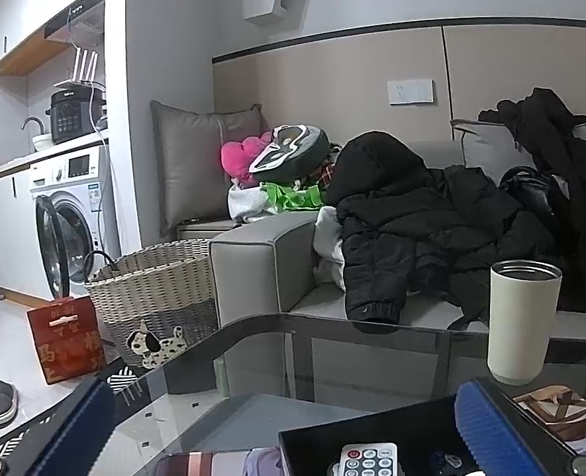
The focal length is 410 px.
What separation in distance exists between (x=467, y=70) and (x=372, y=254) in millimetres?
879

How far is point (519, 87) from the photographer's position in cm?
123.8

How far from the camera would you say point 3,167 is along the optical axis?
6.548 feet

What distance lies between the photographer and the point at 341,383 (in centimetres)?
46.7

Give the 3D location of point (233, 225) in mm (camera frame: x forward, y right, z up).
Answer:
(1437, -211, 45)

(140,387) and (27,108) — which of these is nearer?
(140,387)

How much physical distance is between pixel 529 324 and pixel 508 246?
1.629 feet

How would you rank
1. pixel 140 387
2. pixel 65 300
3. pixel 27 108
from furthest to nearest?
1. pixel 27 108
2. pixel 65 300
3. pixel 140 387

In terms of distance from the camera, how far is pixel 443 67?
1.357 m

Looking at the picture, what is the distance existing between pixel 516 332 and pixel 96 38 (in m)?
2.250

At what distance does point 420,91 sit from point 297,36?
1.939 ft

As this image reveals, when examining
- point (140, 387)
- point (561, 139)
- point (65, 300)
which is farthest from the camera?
point (65, 300)

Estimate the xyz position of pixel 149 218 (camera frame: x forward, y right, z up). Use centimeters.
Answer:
(148.0, -54.4, 7.7)

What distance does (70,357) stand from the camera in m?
1.306

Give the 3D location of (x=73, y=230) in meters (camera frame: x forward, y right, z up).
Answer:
(1.529, -0.918, 0.042)

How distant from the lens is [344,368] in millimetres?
502

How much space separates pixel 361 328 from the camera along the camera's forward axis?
0.621 m

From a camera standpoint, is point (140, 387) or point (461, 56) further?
point (461, 56)

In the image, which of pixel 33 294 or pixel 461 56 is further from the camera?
pixel 33 294

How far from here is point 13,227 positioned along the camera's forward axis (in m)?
2.043

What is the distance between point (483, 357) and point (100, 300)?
1.101 metres

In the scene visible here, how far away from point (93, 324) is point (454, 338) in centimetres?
127.9

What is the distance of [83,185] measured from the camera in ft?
4.847
